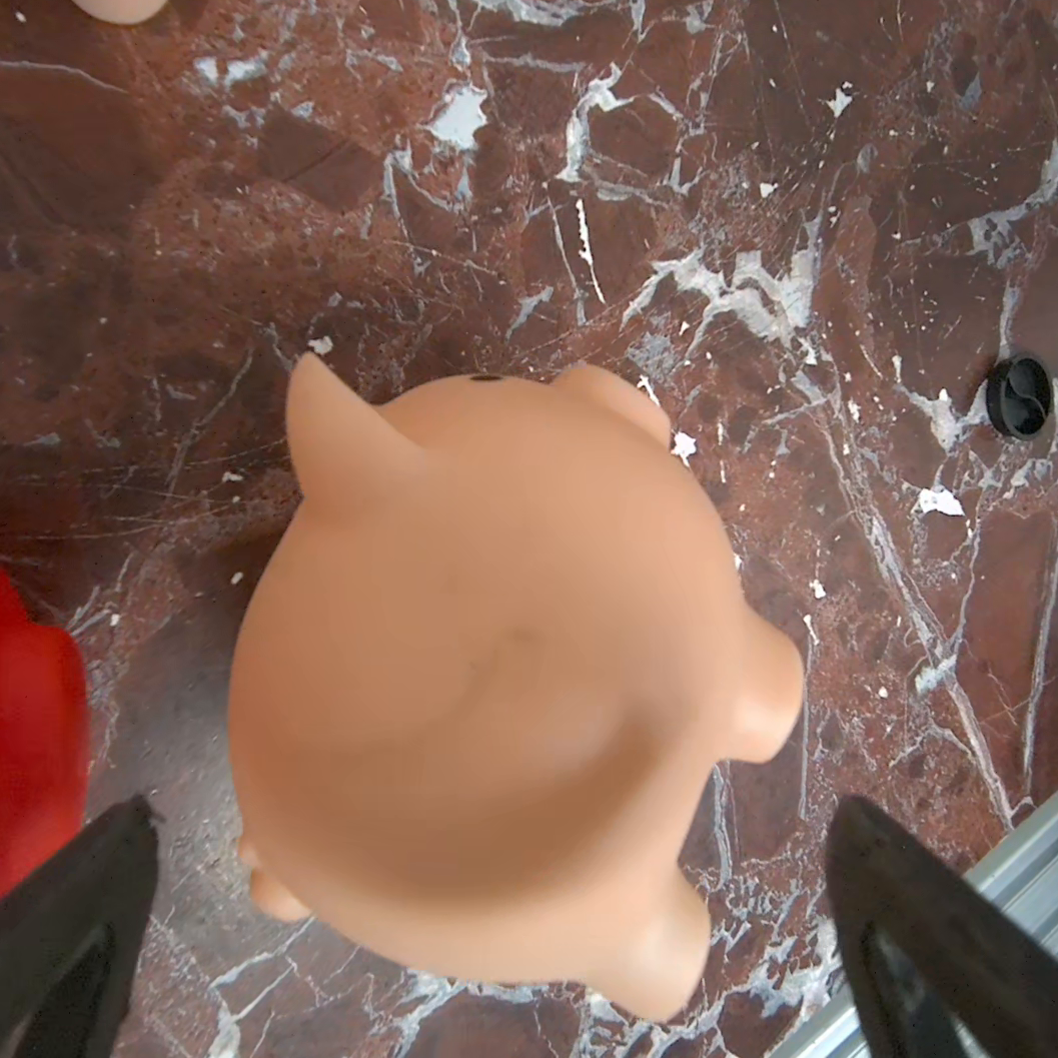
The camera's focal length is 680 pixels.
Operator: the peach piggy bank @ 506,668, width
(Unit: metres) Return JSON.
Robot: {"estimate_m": 0.10}
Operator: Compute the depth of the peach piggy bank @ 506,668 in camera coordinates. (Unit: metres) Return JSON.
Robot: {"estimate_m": 0.11}
